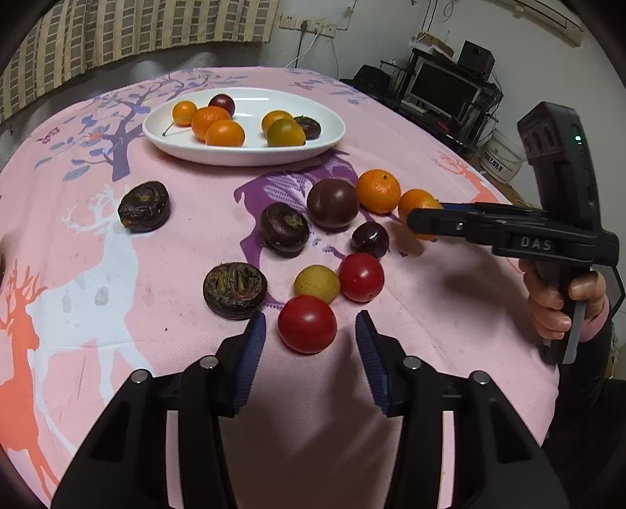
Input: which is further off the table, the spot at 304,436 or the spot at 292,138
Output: The spot at 292,138
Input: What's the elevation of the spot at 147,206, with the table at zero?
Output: 1.6 cm
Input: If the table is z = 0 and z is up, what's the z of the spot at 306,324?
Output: 2.4 cm
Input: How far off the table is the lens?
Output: 13.1 cm
